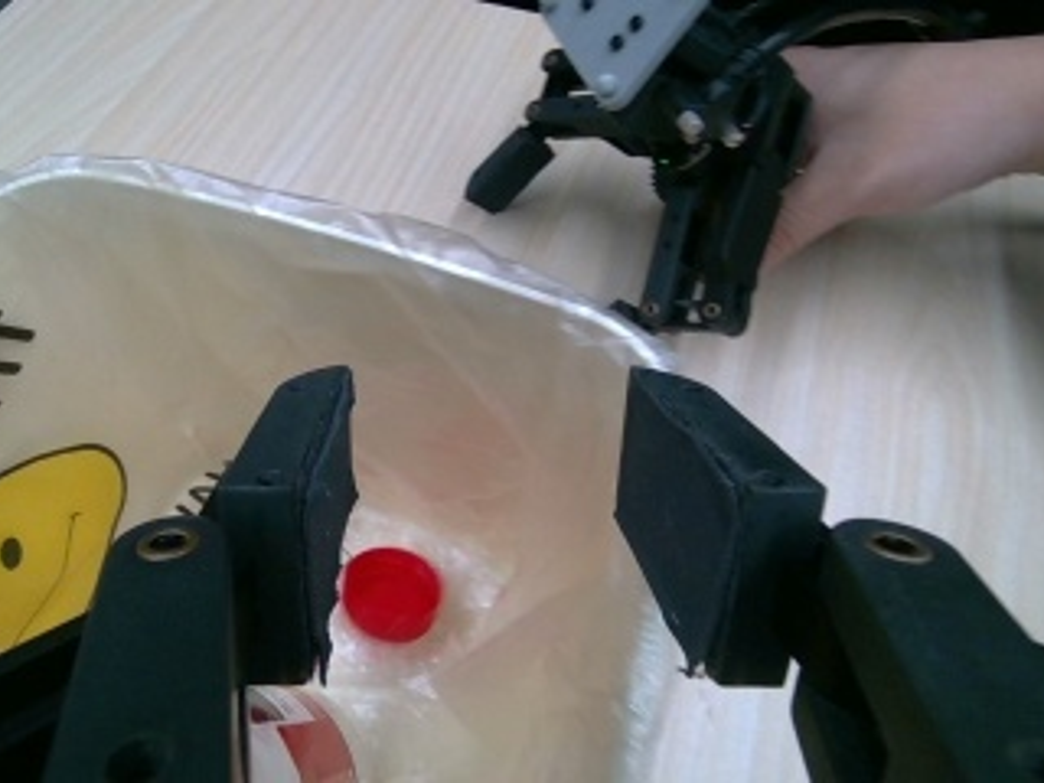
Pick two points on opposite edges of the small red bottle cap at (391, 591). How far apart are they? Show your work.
Real size ≈ 2.9 cm
Edges: (391, 549), (391, 641)
Apparent size = 641 - 549 = 92 px
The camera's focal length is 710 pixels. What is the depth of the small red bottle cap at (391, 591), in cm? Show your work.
Distance from the camera = focal length × real size / apparent size = 710 × 2.9 / 92 = 22.4 cm
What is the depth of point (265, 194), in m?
0.151
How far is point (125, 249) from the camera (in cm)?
17.0
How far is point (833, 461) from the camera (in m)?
0.269
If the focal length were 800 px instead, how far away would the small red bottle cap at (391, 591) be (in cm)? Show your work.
Distance from the camera = focal length × real size / apparent size = 800 × 2.9 / 92 = 25.2 cm
